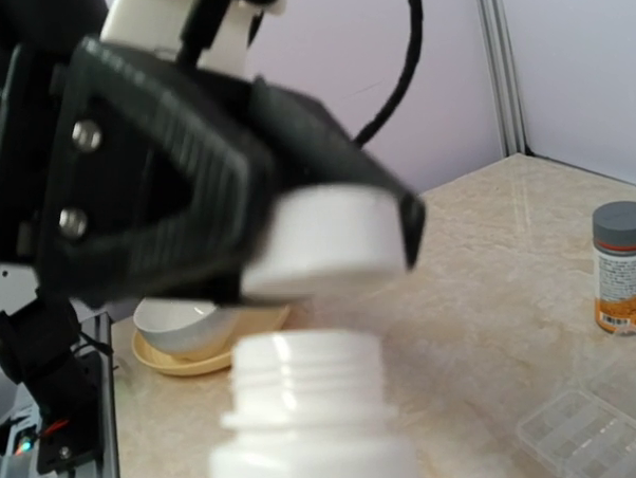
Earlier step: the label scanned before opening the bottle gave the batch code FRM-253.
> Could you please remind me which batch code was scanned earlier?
The batch code scanned earlier was FRM-253.
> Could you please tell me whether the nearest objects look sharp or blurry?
Rather blurry.
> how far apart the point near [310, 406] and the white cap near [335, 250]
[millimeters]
23 millimeters
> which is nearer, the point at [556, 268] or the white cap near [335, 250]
the white cap near [335, 250]
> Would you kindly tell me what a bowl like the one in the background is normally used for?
A bowl is normally used for holding or serving food.
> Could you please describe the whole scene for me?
A black robotic gripper holds a white cap just above an open white bottle on a beige, marble-patterned surface. A bowl on a yellowish plate sits behind it to the left, while a gray-capped bottle and a clear compartment tray are on the right. Part of another black robotic device is visible at the lower left, and pale walls stand behind the table.
